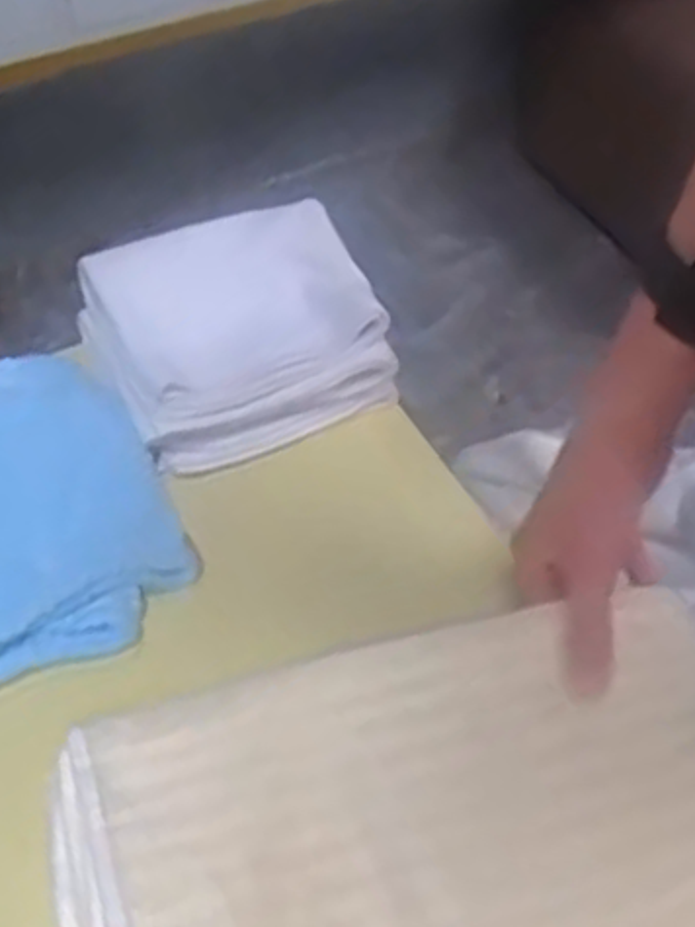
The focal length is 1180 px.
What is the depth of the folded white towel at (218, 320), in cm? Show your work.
Opposite edges: (96, 370), (371, 285)
Real size ≈ 18.9 cm
Size in pixels = √((371 − 96)² + (370 − 285)²) = 288 px
Distance = focal length × real size ÷ size in pixels = 1180 × 18.9 ÷ 288 = 77.4 cm
